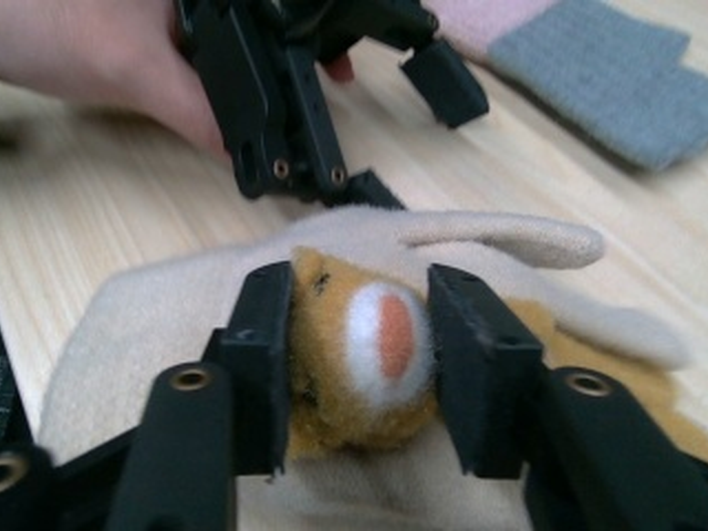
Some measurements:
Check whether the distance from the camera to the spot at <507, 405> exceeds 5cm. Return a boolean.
True
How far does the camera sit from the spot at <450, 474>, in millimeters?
Around 103mm
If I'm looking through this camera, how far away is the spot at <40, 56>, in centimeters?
Around 16.4cm
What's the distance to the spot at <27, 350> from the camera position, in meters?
Around 0.175m
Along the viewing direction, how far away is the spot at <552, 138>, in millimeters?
Around 237mm
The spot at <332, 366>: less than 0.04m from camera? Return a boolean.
False
